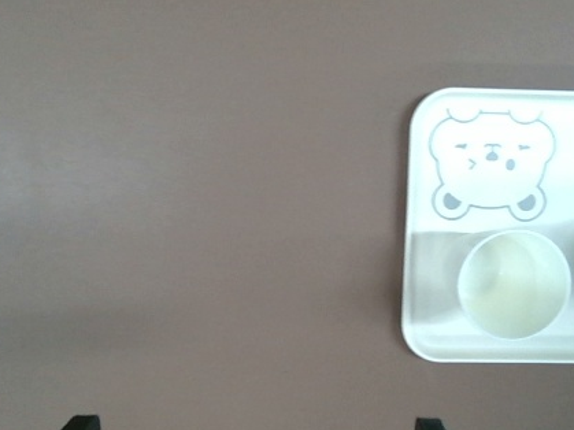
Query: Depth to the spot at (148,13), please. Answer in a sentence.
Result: The range from the camera to the spot at (148,13) is 42.7 centimetres.
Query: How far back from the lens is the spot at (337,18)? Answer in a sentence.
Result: The distance from the camera to the spot at (337,18) is 42.7 centimetres.
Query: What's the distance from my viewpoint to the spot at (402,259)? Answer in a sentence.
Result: From the lens, the spot at (402,259) is about 43.8 centimetres away.
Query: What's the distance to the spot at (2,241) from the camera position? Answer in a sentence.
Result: The range from the camera to the spot at (2,241) is 43.7 centimetres.
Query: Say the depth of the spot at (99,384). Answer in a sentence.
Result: Looking through the camera, the spot at (99,384) is about 44.4 centimetres away.
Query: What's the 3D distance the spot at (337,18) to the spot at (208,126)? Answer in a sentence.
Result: The spot at (337,18) and the spot at (208,126) sit about 13.3 centimetres from each other.
